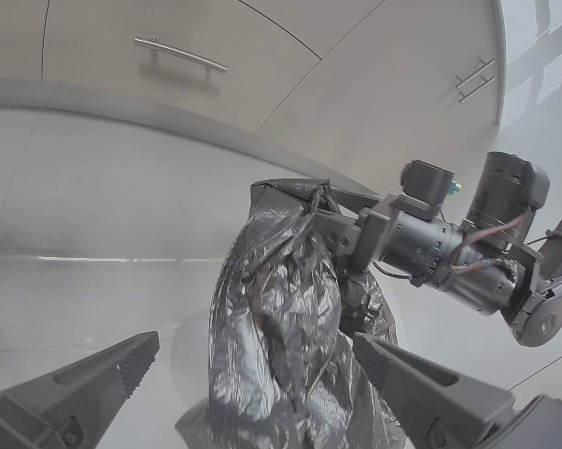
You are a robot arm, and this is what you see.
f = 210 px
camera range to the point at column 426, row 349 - 765 mm.
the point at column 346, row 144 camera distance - 599 mm.
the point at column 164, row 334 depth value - 257 mm.
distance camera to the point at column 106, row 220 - 266 mm.
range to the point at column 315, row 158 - 627 mm.
